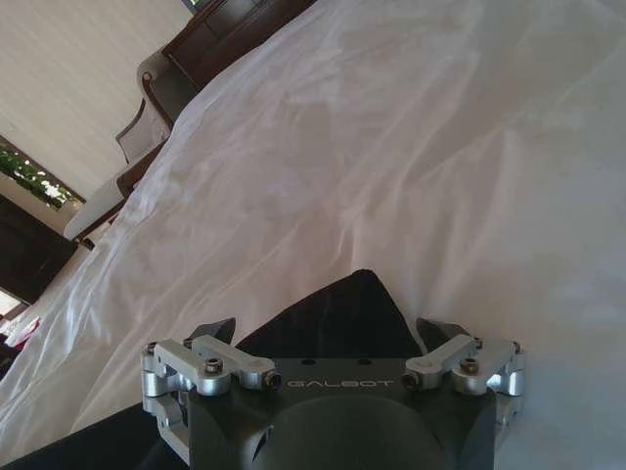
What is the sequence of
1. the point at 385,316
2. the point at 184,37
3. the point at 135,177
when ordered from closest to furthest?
1. the point at 385,316
2. the point at 135,177
3. the point at 184,37

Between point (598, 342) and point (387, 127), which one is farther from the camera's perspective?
point (387, 127)

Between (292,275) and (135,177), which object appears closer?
(292,275)

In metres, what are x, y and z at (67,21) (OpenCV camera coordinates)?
(-1.926, -1.741, 3.033)

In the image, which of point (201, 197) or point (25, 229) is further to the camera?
point (25, 229)

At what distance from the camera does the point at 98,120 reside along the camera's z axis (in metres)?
3.545

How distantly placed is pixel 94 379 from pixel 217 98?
0.859m

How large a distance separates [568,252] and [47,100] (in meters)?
4.282

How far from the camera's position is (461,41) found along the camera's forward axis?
0.381m

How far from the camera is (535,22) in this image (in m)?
0.326

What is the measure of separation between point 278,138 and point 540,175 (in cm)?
37.7

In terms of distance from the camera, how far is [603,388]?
5.22 inches

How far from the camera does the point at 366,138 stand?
385mm

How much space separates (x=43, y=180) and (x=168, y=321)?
18.689ft

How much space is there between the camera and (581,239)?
0.164 m

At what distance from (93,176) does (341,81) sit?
4.111 metres

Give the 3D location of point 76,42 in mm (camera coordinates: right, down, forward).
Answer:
(-1905, -1617, 3125)

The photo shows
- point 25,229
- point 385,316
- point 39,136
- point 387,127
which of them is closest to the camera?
point 385,316

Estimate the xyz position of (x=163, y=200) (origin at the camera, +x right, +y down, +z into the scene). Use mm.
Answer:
(-258, -69, 685)

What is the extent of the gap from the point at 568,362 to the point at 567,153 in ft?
0.358

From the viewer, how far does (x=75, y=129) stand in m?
3.600

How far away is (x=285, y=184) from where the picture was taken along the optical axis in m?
0.426

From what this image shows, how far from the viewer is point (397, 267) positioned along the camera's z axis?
0.766ft
